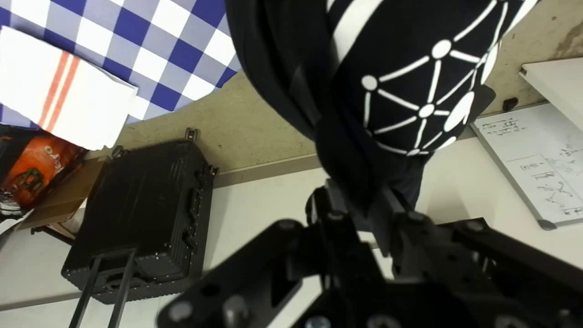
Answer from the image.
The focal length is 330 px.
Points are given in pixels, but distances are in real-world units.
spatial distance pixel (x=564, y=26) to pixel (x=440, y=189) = 0.8 meters
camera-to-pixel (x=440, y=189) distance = 1.3 meters
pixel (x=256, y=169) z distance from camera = 1.6 meters
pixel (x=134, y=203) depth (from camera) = 1.2 meters
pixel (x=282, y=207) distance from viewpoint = 1.4 meters
